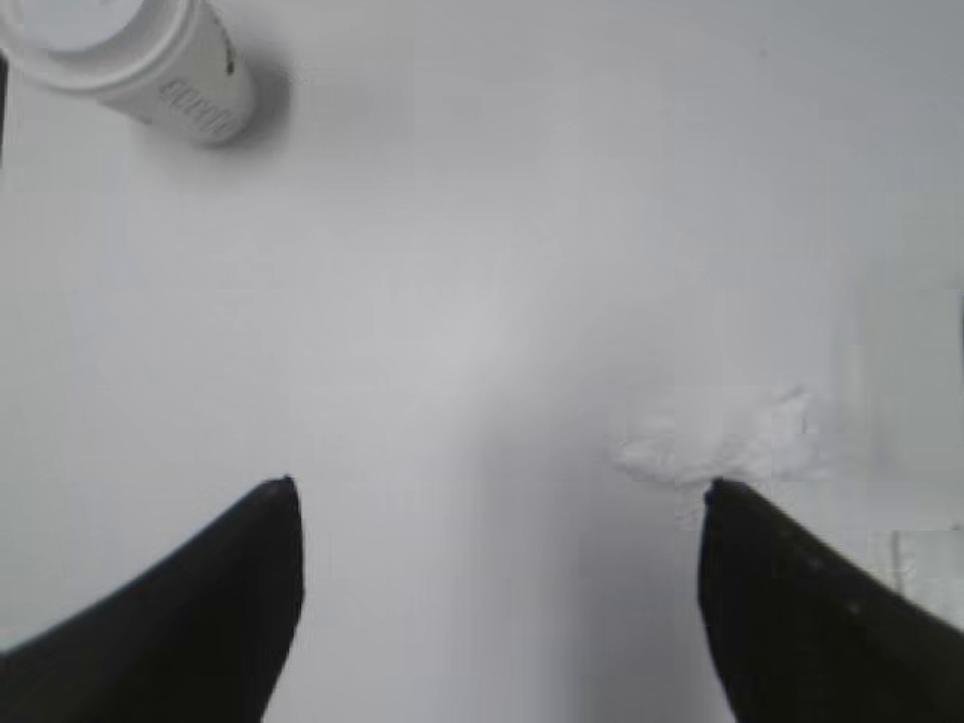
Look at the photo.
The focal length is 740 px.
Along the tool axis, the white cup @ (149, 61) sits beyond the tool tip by 0.21 meters.
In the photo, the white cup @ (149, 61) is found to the left of the gripper.
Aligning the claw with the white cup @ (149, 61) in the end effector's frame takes 0.14 meters to the left and 0.07 meters up.
